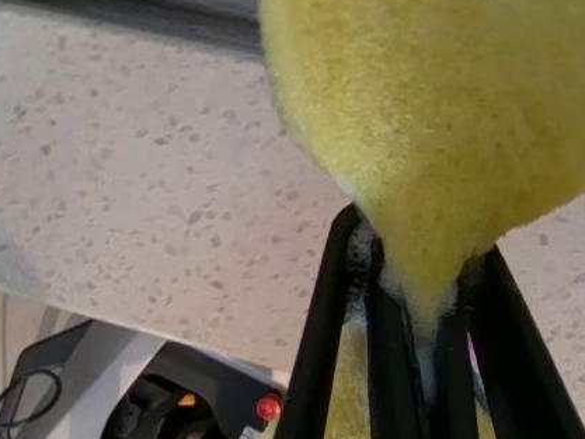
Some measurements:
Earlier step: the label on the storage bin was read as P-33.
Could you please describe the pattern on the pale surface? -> The pale surface is covered with small, irregular grey speckles.
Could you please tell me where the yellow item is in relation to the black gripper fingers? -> The yellow item is between the tips of the black gripper fingers.
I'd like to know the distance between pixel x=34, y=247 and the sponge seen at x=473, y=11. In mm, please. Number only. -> 242
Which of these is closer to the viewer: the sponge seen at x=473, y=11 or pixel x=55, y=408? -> sponge seen at x=473, y=11
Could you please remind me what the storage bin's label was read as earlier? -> The storage bin's label was read as P-33.
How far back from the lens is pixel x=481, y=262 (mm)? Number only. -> 121
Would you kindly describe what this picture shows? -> Black gripper fingers are pinching a soft yellow, sponge-like item over a pale speckled surface, with some black, white and red equipment visible at the lower left.
